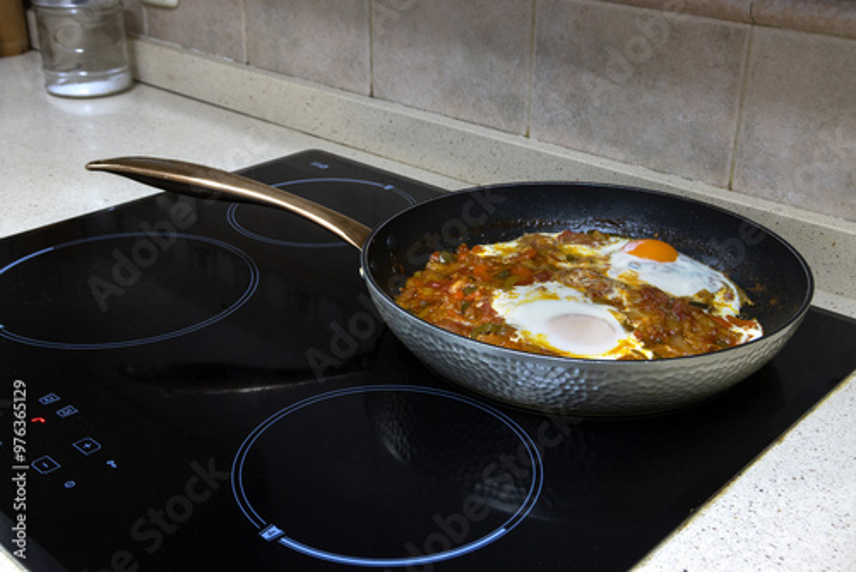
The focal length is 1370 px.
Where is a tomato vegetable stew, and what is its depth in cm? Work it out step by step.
Location: (581, 297)
Endpoints: (406, 283), (759, 324)
Span in the image = √((759 - 406)² + (324 - 283)²) = 355 px
Actual span ≈ 21.6 cm
Depth = focal length · actual span / span in the image = 1370 · 21.6 / 355 = 83.4 cm
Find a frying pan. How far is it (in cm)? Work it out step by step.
Location: (545, 214)
Endpoints: (88, 168), (791, 333)
Span in the image = √((791 - 88)² + (333 - 168)²) = 722 px
Actual span ≈ 45.8 cm
Depth = focal length · actual span / span in the image = 1370 · 45.8 / 722 = 86.9 cm
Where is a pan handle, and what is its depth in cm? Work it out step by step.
Location: (230, 192)
Endpoints: (86, 165), (370, 230)
Span in the image = √((370 - 86)² + (230 - 165)²) = 291 px
Actual span ≈ 19.0 cm
Depth = focal length · actual span / span in the image = 1370 · 19.0 / 291 = 89.5 cm
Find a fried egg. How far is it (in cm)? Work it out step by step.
Location: (565, 322)
Endpoints: (493, 297), (649, 353)
Span in the image = √((649 - 493)² + (353 - 297)²) = 166 px
Actual span ≈ 9.7 cm
Depth = focal length · actual span / span in the image = 1370 · 9.7 / 166 = 80.1 cm
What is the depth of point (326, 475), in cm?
73.0
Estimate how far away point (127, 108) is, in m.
1.26
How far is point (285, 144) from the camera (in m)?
1.18
